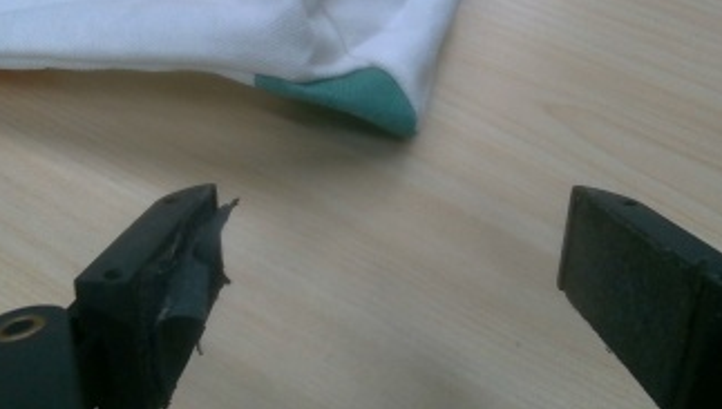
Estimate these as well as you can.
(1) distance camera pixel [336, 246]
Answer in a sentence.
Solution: That's 6.0 inches.
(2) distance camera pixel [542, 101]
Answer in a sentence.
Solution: That's 7.8 inches.
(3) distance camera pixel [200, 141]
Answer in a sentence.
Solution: That's 6.6 inches.
